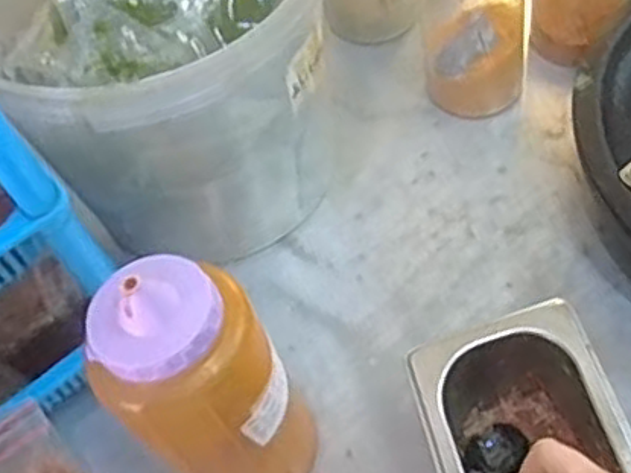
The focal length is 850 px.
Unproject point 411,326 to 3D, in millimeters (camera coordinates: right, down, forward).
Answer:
(73, 66, 648)

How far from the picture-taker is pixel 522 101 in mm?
739

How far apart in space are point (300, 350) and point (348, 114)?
0.225 m

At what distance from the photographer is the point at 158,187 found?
60.5 centimetres

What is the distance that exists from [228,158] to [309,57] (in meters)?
0.088

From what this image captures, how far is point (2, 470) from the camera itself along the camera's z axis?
0.603 m

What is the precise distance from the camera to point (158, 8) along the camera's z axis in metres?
0.619

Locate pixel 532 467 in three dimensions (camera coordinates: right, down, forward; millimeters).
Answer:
(93, 97, 363)

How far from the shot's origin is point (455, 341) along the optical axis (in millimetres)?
537

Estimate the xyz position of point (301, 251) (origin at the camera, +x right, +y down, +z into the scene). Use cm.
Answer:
(-0.8, 1.0, 69.8)

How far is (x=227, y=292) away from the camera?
18.19 inches

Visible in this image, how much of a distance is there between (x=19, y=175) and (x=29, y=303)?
183 millimetres

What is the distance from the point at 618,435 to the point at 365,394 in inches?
7.74

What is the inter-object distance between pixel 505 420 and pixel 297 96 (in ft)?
0.866

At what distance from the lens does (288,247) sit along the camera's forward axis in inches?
27.68

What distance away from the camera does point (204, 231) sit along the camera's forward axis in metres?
0.664

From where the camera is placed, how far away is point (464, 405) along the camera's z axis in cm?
59.8
